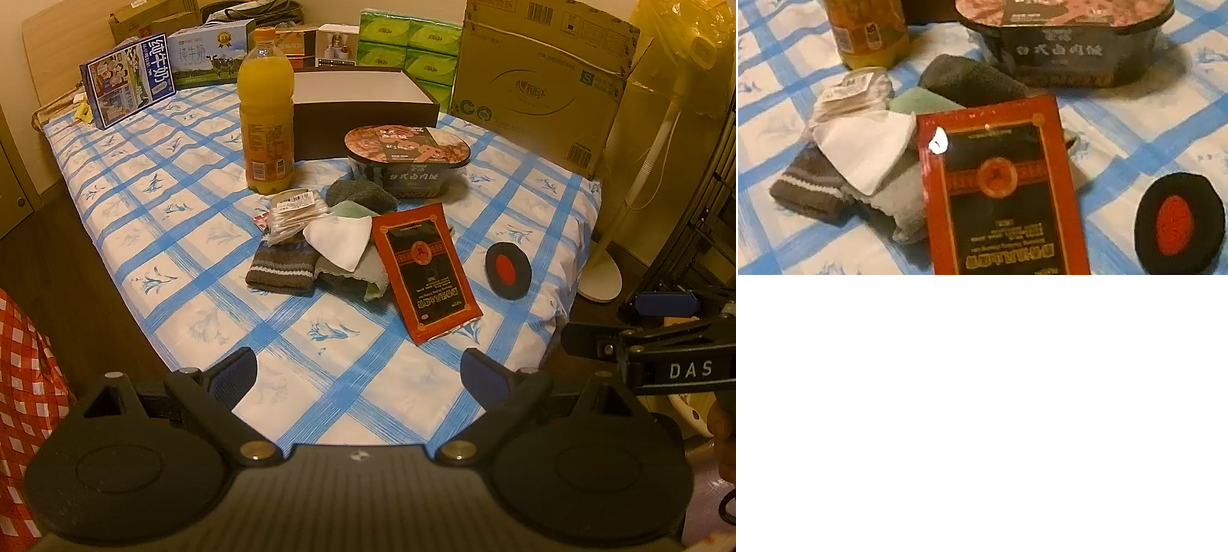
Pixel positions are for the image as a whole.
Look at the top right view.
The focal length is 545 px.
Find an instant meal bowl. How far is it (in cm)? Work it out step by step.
Location: (1062, 22)
Endpoints: (964, 24), (1161, 27)
Apparent size = √((1161 - 964)² + (27 - 24)²) = 197 px
True size ≈ 18.2 cm
Distance from the camera = focal length × true size / apparent size = 545 × 18.2 / 197 = 50.4 cm
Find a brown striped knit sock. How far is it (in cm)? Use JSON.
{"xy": [811, 185], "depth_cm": 46.5}
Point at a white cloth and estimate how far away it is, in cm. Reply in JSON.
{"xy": [866, 146], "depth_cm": 41.3}
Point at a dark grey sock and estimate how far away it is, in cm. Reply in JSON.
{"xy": [971, 81], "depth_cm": 47.5}
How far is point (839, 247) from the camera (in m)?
0.438
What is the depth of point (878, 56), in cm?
59.9
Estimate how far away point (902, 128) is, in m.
0.417
